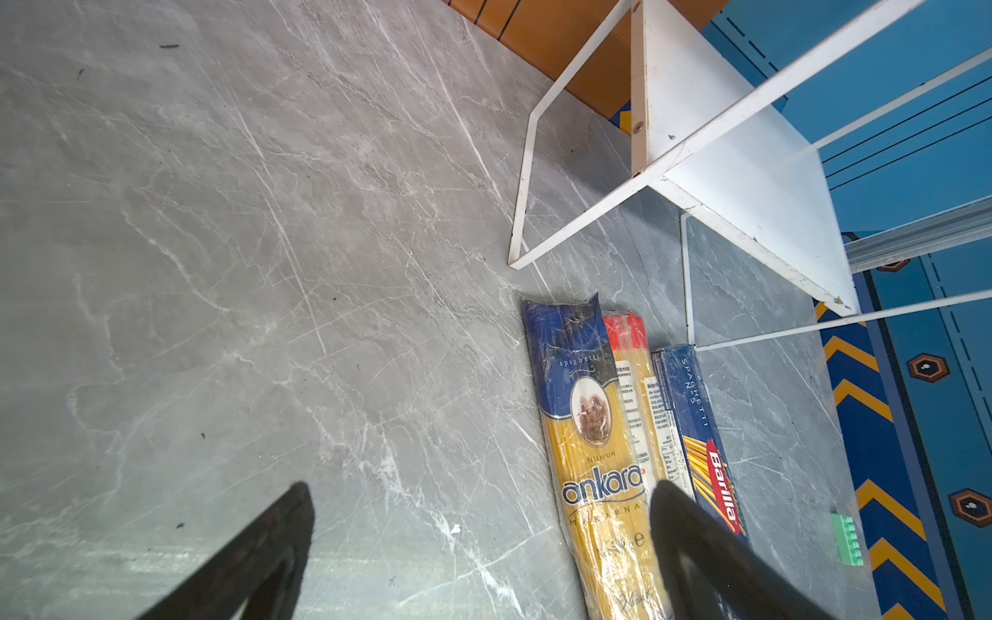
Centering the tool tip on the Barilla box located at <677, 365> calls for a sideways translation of 22cm to the right.
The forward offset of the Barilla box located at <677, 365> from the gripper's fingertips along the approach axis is 25cm.
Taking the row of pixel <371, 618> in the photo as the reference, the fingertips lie above it.
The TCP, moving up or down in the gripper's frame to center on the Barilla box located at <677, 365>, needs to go 14cm down.
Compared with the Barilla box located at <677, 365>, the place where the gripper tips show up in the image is lower.
